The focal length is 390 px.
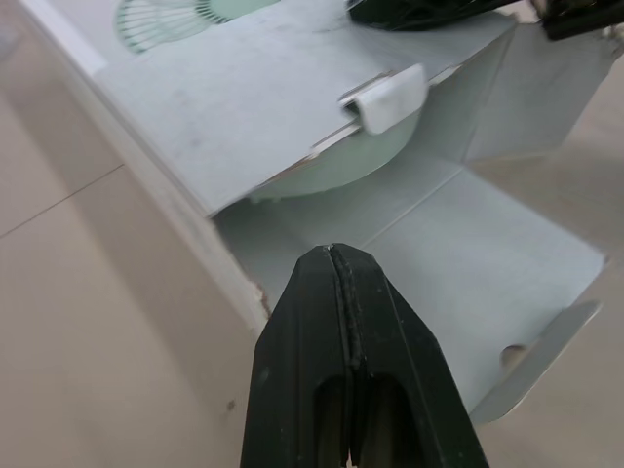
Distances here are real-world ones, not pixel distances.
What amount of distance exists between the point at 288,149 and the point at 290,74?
3.6 centimetres

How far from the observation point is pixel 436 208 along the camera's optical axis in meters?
0.20

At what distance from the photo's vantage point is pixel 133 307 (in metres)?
0.17

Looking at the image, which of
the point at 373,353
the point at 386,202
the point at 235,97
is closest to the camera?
the point at 373,353

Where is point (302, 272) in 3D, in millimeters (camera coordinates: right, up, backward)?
(-2, -8, -76)

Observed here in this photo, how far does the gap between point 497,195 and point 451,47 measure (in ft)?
0.30

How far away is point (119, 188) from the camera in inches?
8.64

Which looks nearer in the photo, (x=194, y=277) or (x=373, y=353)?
(x=373, y=353)

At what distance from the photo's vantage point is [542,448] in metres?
0.14

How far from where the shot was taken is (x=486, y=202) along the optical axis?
0.20m

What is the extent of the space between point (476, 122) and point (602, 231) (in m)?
0.08

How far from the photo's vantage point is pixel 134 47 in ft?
0.48

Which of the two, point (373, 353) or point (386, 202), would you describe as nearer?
point (373, 353)

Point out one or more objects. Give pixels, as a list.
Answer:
- pale green fan (341, 171)

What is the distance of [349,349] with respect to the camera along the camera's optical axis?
6.0cm

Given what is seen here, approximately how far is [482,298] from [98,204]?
205mm

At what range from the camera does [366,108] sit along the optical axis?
0.11m

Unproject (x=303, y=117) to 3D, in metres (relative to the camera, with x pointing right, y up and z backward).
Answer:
(-0.003, 0.036, -0.119)
